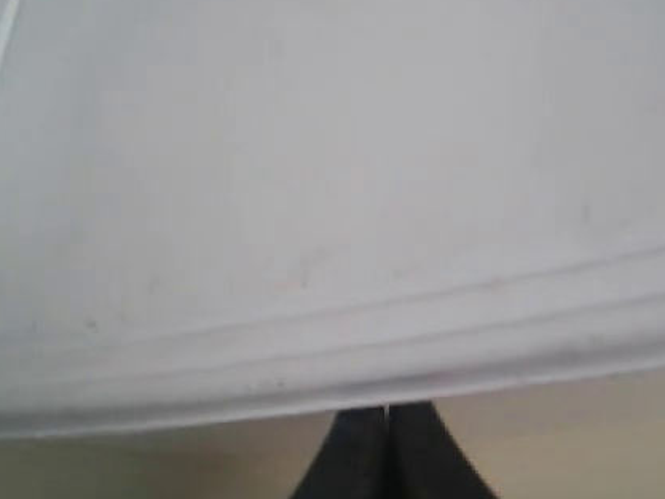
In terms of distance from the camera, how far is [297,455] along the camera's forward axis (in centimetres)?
19.4

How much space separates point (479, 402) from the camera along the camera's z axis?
175 mm

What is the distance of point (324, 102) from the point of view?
15.4 cm

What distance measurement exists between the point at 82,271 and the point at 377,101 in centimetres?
6.9

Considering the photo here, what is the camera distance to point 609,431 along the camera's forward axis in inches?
6.21

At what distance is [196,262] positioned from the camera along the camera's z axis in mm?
151

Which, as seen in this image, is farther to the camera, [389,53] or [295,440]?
[295,440]

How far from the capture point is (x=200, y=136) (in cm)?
16.5

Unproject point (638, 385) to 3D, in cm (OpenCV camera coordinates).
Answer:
(6.2, 2.8, 15.8)

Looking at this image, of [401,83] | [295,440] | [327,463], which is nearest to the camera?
[327,463]

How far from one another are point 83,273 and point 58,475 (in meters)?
0.09

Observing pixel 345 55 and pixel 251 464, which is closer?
pixel 345 55

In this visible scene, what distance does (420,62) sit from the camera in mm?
148

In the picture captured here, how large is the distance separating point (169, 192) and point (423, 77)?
5.6 cm

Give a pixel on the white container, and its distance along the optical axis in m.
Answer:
[359,125], 0.148 m

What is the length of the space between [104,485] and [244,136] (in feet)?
0.38

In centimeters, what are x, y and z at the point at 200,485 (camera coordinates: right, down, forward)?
(-3.4, 6.0, 20.5)

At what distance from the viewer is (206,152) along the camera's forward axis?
16.2 centimetres
